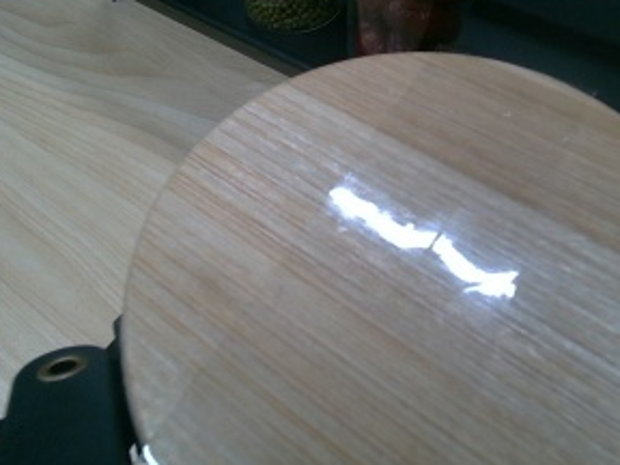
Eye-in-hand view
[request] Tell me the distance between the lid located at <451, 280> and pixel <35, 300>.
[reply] 23.0 cm
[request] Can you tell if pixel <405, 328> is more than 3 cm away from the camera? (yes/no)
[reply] yes
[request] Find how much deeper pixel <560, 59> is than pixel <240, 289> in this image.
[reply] 20.5 cm
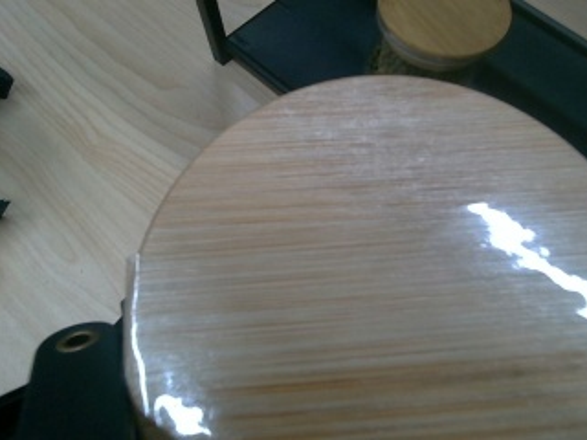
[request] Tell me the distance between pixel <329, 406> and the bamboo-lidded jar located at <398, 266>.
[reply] 2.4 cm
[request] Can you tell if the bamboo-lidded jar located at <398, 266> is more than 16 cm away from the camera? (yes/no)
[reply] no
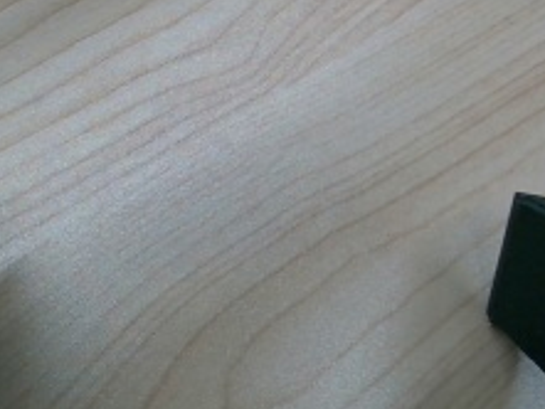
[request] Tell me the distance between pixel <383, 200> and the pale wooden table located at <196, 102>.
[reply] 3.1 cm
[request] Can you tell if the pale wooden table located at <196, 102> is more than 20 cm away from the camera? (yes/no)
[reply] no
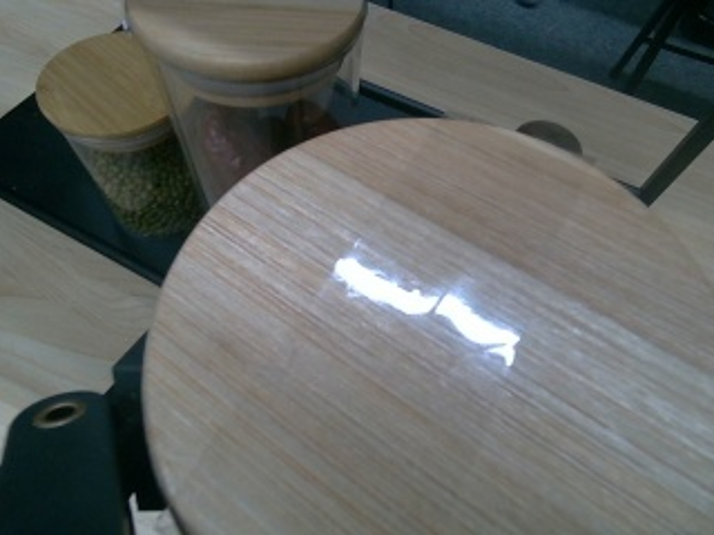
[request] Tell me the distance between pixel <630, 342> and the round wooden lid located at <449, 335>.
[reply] 2.4 cm
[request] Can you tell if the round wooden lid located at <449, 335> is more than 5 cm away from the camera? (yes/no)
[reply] yes
